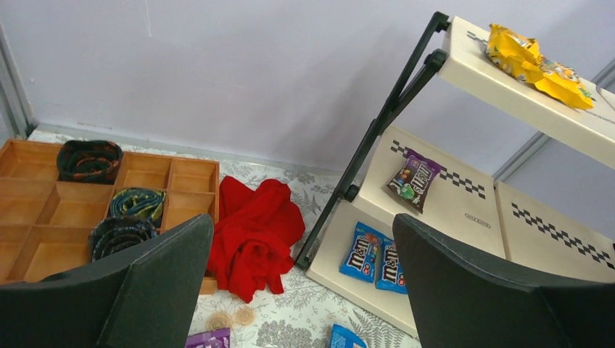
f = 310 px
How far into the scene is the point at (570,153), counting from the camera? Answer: 30.8 in
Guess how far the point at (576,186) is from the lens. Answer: 29.9 in
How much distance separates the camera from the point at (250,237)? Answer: 18.5 in
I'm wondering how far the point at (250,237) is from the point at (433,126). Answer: 22.0 in
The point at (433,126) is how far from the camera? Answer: 31.0 in
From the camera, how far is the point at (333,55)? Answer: 24.1 in
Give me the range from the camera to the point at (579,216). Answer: 29.3 in
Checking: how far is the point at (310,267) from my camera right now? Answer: 22.1 in
